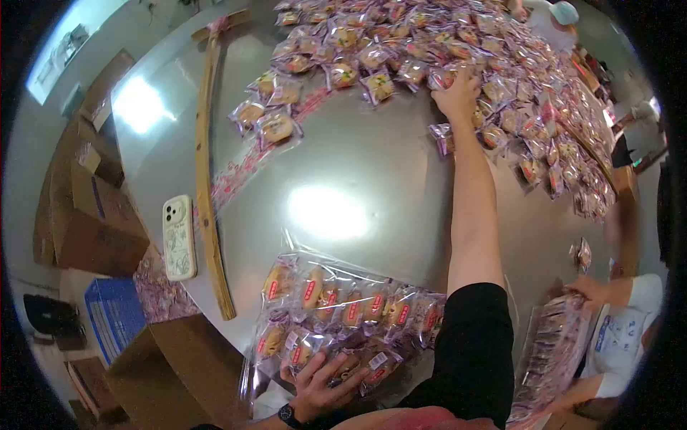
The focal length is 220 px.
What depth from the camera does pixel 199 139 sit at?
0.371m

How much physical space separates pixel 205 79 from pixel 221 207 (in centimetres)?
35.0

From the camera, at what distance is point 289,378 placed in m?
0.254

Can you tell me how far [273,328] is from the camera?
26.6 centimetres

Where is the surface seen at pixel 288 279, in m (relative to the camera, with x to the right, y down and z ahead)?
(-0.071, 0.092, 0.290)

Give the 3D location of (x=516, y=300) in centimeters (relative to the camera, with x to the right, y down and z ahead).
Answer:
(37.1, 18.4, 32.0)

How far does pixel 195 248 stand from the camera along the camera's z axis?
0.354m

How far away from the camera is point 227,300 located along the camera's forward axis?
32.1 centimetres

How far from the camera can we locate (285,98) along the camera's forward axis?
0.404 m

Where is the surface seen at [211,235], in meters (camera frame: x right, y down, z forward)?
(-0.223, 0.039, 0.338)

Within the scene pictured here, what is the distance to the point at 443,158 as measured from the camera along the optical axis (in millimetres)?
385

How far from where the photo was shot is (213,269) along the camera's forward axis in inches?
12.66

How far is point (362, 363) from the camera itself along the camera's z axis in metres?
0.275

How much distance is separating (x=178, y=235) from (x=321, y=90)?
17.07 inches
